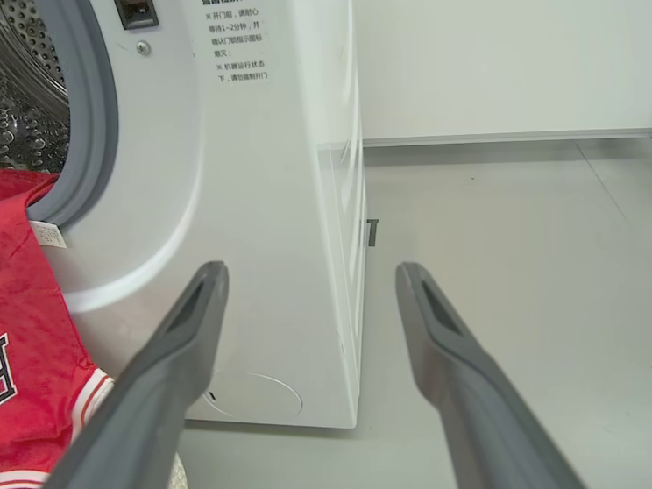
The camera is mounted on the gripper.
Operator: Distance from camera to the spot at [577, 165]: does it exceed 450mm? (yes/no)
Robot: Yes
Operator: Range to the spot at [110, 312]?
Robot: Close to 35.6cm.
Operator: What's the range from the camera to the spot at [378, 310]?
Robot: Roughly 62.3cm from the viewpoint.
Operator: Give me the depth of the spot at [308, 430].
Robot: It's roughly 48.6cm from the lens.
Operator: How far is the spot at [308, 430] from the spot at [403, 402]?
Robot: approx 11.5cm
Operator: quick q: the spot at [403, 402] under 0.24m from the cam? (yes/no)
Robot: No
